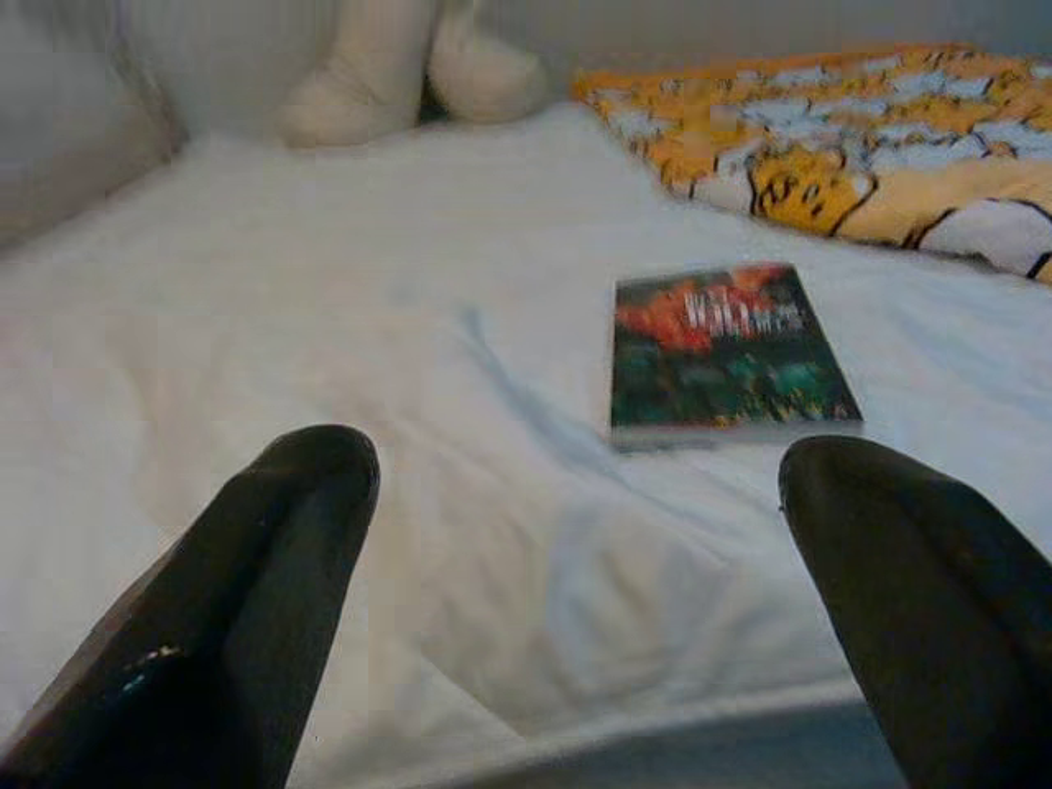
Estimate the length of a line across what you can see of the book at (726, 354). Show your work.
True size: about 14.1 cm
Opposite edges: (611, 366), (829, 344)
Size in the image = sqrt((829 - 611)^2 + (366 - 344)^2) = 219 px
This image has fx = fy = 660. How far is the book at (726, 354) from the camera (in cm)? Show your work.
Depth = focal length * true size / size in the image = 660 * 14.1 / 219 = 42.5 cm
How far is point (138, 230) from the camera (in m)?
0.85
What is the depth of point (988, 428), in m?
0.37
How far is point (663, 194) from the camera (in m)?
0.75
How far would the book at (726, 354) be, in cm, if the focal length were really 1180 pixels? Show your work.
Depth = focal length * true size / size in the image = 1180 * 14.1 / 219 = 76.0 cm
